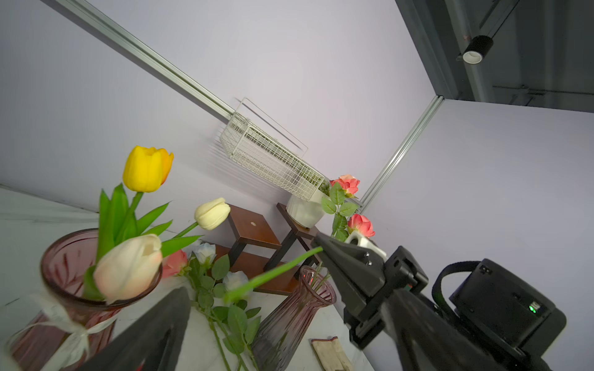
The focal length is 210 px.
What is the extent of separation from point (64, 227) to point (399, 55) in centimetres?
105.1

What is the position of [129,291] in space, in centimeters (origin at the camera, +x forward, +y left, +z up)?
(14.0, 11.0, -6.8)

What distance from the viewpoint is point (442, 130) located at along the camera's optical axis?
838 millimetres

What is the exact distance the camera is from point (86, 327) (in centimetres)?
19.4

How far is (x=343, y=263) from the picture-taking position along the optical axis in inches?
8.50

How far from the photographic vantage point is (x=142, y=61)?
0.454 m

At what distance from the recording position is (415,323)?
0.082m

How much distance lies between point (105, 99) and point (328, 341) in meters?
0.843

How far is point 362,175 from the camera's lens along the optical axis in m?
0.903

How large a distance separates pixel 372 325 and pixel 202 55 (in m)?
0.584

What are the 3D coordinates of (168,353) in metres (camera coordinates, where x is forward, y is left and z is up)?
(0.079, 0.047, -0.061)

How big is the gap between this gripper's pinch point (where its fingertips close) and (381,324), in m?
0.155

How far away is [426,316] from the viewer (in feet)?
0.256

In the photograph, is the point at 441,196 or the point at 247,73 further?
the point at 441,196

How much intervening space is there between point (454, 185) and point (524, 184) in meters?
0.167

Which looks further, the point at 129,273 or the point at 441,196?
the point at 441,196

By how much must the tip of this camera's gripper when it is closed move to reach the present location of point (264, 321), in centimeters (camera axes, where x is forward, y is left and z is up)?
(38.9, 6.3, -25.1)

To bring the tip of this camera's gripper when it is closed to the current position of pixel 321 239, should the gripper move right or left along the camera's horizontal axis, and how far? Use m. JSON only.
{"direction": "right", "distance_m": 0.032}

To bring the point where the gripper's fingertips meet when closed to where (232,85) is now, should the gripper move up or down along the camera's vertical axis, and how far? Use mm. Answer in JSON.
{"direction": "up", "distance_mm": 291}

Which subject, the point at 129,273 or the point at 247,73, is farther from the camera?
the point at 247,73

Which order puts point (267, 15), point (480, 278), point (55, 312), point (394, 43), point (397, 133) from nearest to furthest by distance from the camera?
1. point (55, 312)
2. point (480, 278)
3. point (267, 15)
4. point (394, 43)
5. point (397, 133)

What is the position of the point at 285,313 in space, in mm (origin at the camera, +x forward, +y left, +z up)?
(457, 15, -268)

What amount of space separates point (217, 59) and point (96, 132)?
0.314 metres

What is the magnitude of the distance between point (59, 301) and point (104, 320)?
5.1cm

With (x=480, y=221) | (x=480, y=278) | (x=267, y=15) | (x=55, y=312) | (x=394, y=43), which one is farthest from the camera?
(x=394, y=43)

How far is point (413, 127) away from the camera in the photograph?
92.1 centimetres

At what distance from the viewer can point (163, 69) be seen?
0.460m
